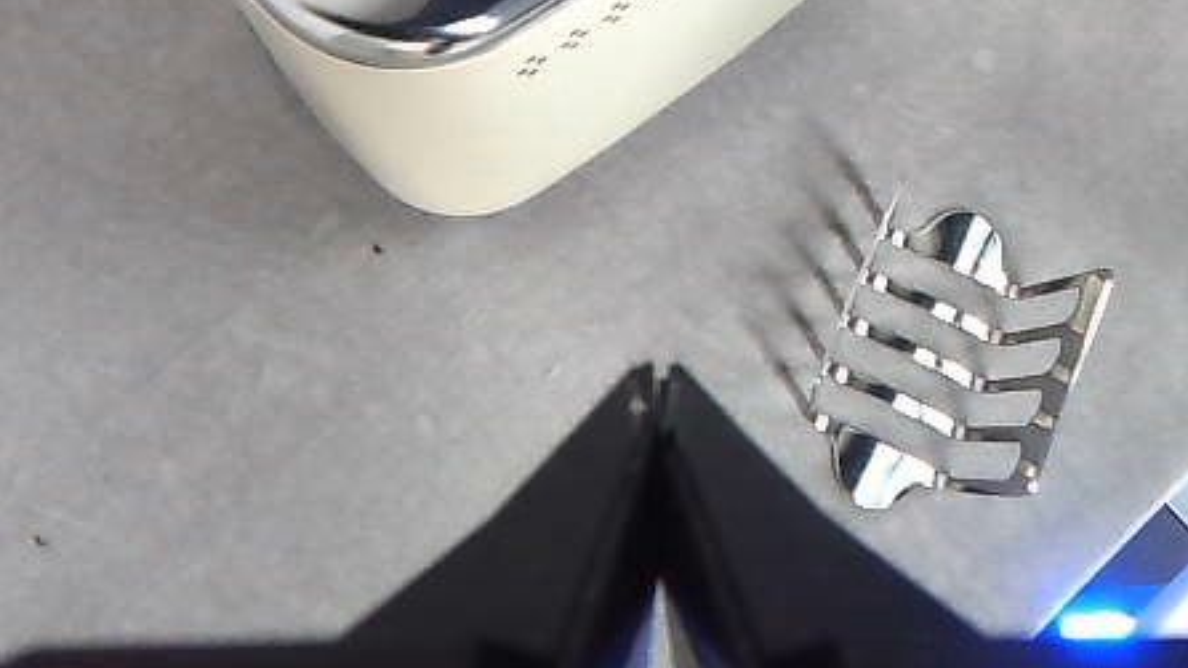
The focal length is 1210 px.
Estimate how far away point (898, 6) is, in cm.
49.0
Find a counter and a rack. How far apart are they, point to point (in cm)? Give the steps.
Counter: pixel (102, 323), depth ≈ 43.6 cm
Rack: pixel (957, 360), depth ≈ 44.8 cm
Offset in the image plane ≈ 31.0 cm
Depth offset = 44.8 - 43.6 = 1.2 cm
Total distance = √(offset in the image plane² + depth offset²) = √(31.0² + 1.2²) = 31.0 cm
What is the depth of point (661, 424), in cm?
11.3
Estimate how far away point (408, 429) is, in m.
0.432
